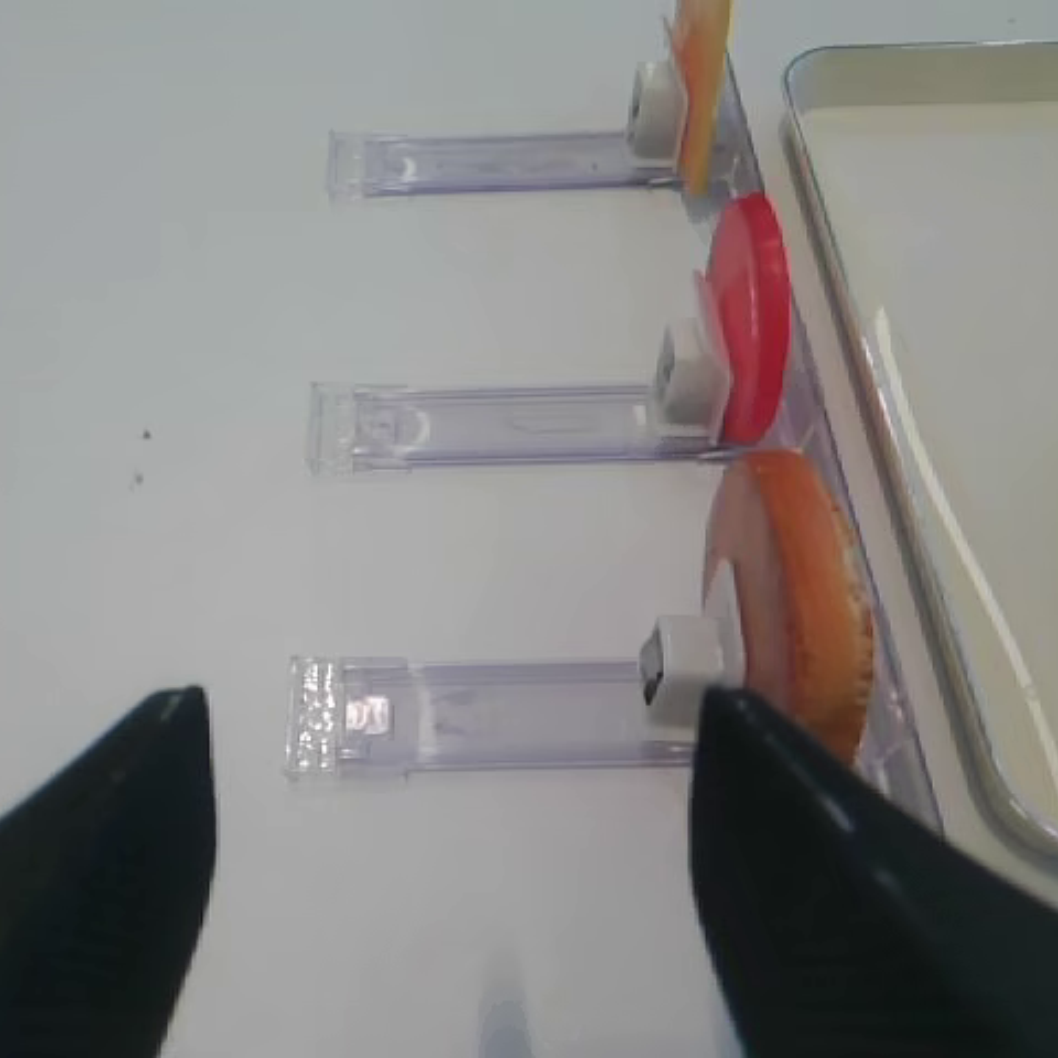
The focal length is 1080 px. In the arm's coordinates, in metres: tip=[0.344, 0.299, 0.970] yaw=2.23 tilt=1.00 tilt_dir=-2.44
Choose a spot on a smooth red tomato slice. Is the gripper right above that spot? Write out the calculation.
Smooth red tomato slice: pixel (754, 320)
Going straight down, the gripper lands at: (497, 1042)
Gap right in the picture ~ 0.090 m
Gap up in the picture ~ 0.195 m
Picture right, in the arm's axes = (cos(yaw), sin(yaw)) = (cos(2.23), sin(2.23)) = (-0.612, 0.790)
Picture up, in the arm's axes = (-sin(yaw), cos(yaw)) = (-0.790, -0.612)
Move = gap right * picture right + gap up * picture up = 0.090 * (-0.612, 0.790) + 0.195 * (-0.790, -0.612) = (-0.209, -0.048) m
Target = tip + move = (0.344, 0.299) + (-0.209, -0.048) = (0.135, 0.251) m
Length of the move = sqrt((-0.209)**2 + (-0.048)**2) = 0.214 m
Lined up (within 0.02 m)? 0.214 >= 0.02, so no
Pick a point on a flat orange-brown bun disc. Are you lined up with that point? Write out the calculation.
Flat orange-brown bun disc: pixel (807, 596)
Going straight down, the gripper lands at: (497, 1042)
Gap right in the picture ~ 0.074 m
Gap up in the picture ~ 0.071 m
Picture right, in the arm's axes = (cos(yaw), sin(yaw)) = (cos(2.23), sin(2.23)) = (-0.612, 0.790)
Picture up, in the arm's axes = (-sin(yaw), cos(yaw)) = (-0.790, -0.612)
Move = gap right * picture right + gap up * picture up = 0.074 * (-0.612, 0.790) + 0.071 * (-0.790, -0.612) = (-0.101, 0.015) m
Target = tip + move = (0.344, 0.299) + (-0.101, 0.015) = (0.243, 0.314) m
Length of the move = sqrt((-0.101)**2 + 0.015**2) = 0.102 m
Lined up (within 0.02 m)? 0.102 >= 0.02, so no
